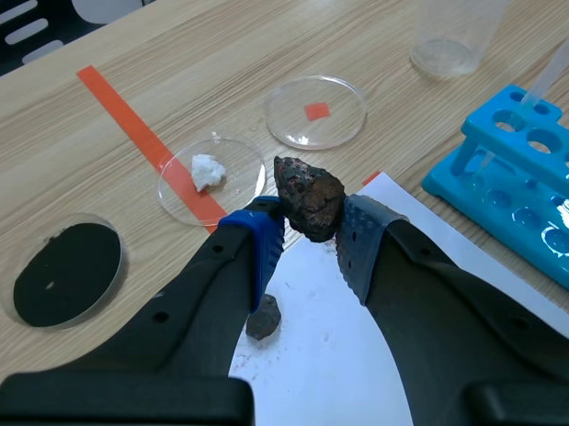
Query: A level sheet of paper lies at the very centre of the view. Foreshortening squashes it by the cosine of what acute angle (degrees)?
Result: Roughly 32°
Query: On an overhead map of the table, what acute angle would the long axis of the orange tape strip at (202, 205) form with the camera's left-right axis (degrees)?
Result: Roughly 50°
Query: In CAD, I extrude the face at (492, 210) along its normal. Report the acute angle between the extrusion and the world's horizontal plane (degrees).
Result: Roughly 85°
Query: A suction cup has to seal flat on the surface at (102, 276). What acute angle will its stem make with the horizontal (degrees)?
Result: Roughly 88°
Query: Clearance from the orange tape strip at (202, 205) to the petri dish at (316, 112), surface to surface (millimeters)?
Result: Roughly 80 mm
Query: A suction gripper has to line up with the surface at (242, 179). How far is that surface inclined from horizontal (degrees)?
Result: Roughly 0°
